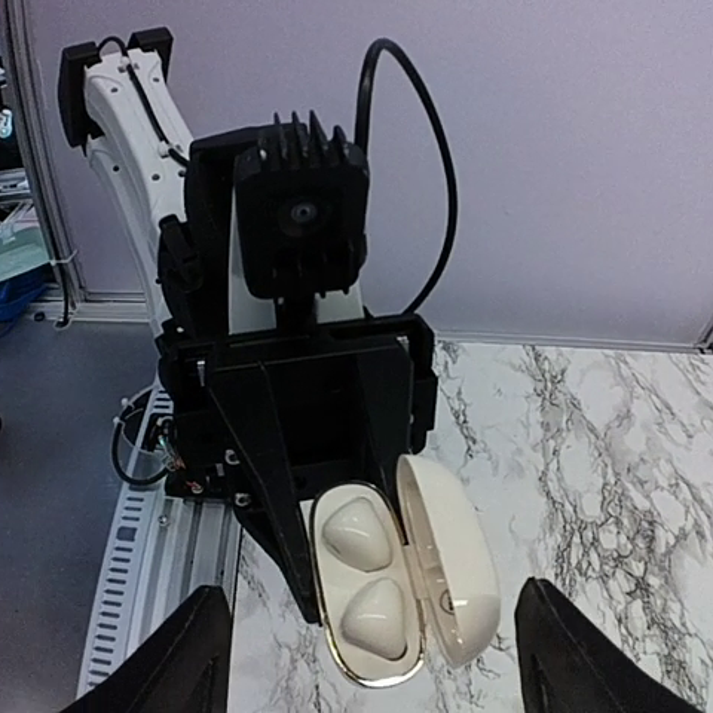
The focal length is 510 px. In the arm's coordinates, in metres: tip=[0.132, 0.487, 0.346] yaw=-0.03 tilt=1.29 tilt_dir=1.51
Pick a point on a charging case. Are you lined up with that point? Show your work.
Charging case: at (388, 585)
Spot straight below the gripper: (370, 627)
Error right in the picture ≈ 0.005 m
Error up in the picture ≈ 0.011 m
Picture right, in the arm's axes = (cos(yaw), sin(yaw)) = (cos(-0.03), sin(-0.03)) = (1.000, -0.030)
Picture up, in the arm's axes = (-sin(yaw), cos(yaw)) = (0.030, 1.000)
Move = error right × picture right + error up × picture up = 0.005 × (1.000, -0.030) + 0.011 × (0.030, 1.000) = (0.005, 0.011) m
Goal = tip + move = (0.132, 0.487) + (0.005, 0.011) = (0.137, 0.498) m
Length of the move = √(0.005² + 0.011²) = 0.012 m
Lined up (within 0.02 m)? 0.012 < 0.02, so yes
